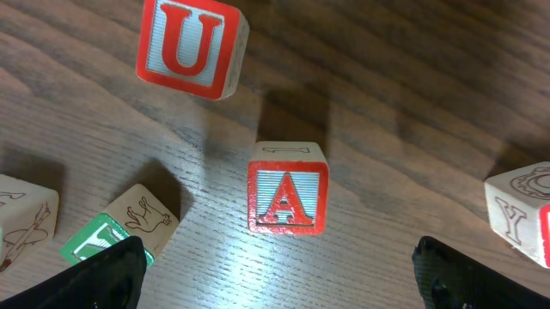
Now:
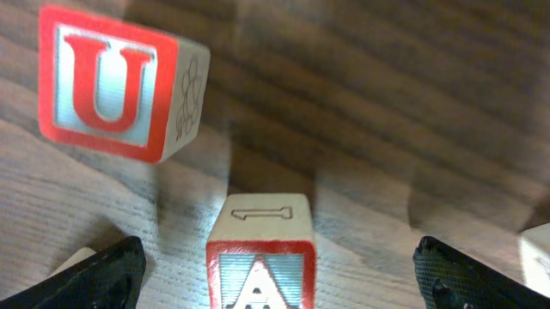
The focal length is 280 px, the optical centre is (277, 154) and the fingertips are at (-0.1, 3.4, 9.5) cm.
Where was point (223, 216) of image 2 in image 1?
[257, 150]
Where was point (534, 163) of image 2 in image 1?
[496, 123]
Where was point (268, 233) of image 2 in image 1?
[293, 158]
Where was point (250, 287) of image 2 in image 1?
[278, 199]
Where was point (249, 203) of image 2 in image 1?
[275, 145]
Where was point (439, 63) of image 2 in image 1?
[423, 41]
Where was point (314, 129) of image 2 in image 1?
[327, 90]
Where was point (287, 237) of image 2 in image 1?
[308, 160]
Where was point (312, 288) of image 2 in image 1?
[325, 202]
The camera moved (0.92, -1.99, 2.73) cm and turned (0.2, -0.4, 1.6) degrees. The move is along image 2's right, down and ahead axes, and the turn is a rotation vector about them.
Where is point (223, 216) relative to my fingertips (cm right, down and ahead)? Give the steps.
Match in image 1: (257, 150)
Lens distortion: small
With the camera's turn undone = (257, 150) rotated by (-0.2, 0.4, -1.6) degrees = (259, 152)
Parallax in y = 152 - 216 = -64 px
Pixels from centre = 152 - 154 = -2 px
Depth = (focal length × move down - pixels from centre × move ahead) / parallax = (280 × (-1.99) - (-2) × 2.73) / (-64) = (-557.2 - (-5.46)) / (-64) = -551.74 / (-64) = 8.6 cm
Right of the camera = (x - centre x) × depth / focal length = (223 - 277) × 8.6 / 280 = -1.7 cm
Down from the camera = (y - centre y) × depth / focal length = (216 - 154) × 8.6 / 280 = 1.9 cm
Offset = (right, down, depth) - fingertips = (-1.7, 1.9, 8.6) - (-0.1, 3.4, 9.5) = (-1.6, -1.5, -0.9) cm
Between the fingers? maybe
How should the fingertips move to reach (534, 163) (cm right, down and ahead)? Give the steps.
Match in image 1: (496, 123)
Lens distortion: small
With the camera's turn undone = (496, 123) rotated by (-0.2, 0.4, -1.6) degrees = (498, 118)
Parallax in y = 118 - 163 = -45 px
Pixels from centre = 118 - 154 = -36 px
Depth = (focal length × move down - pixels from centre × move ahead) / parallax = (280 × (-1.99) - (-36) × 2.73) / (-45) = (-557.2 - (-98.28)) / (-45) = -458.92 / (-45) = 10.2 cm
Right of the camera = (x - centre x) × depth / focal length = (534 - 277) × 10.2 / 280 = 9.4 cm
Down from the camera = (y - centre y) × depth / focal length = (163 - 154) × 10.2 / 280 = 0.3 cm
Offset = (right, down, depth) - fingertips = (9.4, 0.3, 10.2) - (-0.1, 3.4, 9.5) = (9.5, -3.1, 0.7) cm
Between the fingers? no
